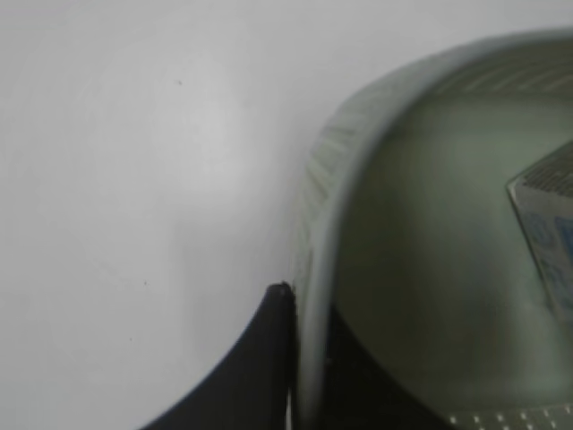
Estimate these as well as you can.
Query: What's the distance between the spot at pixel (x=291, y=254) and the spot at pixel (x=435, y=99)? In m, please.
Result: ~0.095m
Query: how far between the spot at pixel (x=203, y=259) and the spot at pixel (x=389, y=167)
In m, please.
Result: ~0.096m
Query: Is the spot at pixel (x=389, y=167) in excess of 0.14m from the lens?
Result: yes
Query: what's the real distance the spot at pixel (x=492, y=357) to the spot at pixel (x=18, y=167)
In m, please.
Result: ~0.230m
Query: What's the depth to the spot at pixel (x=435, y=99)? In m, please.
Result: ~0.184m
Query: The spot at pixel (x=184, y=221) is less than 0.14m from camera, true?
Result: no
